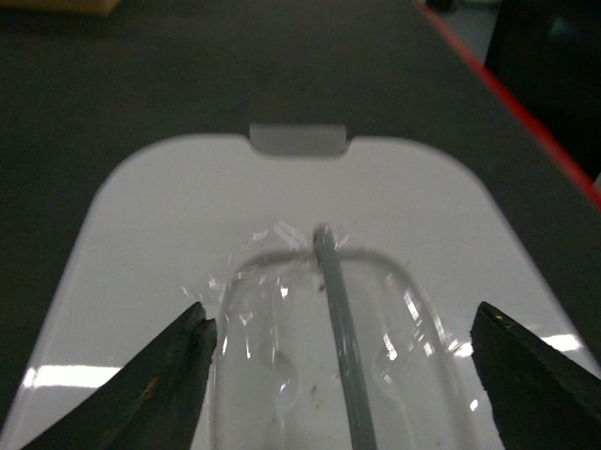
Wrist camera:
The estimated depth of the spot at (426, 218) from the camera is 0.22 m.
The z-distance from the camera to the spot at (319, 331) is 0.17 m.
Along the camera's viewing axis, the spot at (303, 372) is 0.15 m out.
The spot at (238, 277) is at a depth of 0.18 m.
Depth-wise, of the spot at (232, 306) and the spot at (380, 241), the nearer is the spot at (232, 306).
